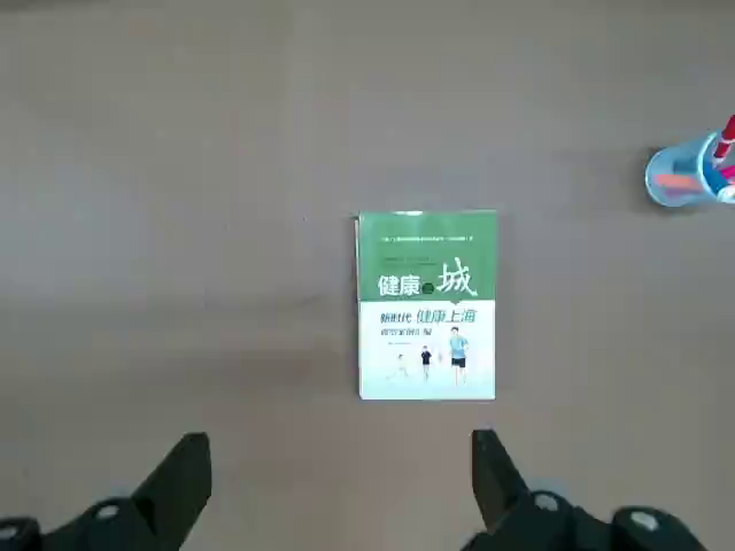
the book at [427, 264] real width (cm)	17.3
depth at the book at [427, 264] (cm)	56.3
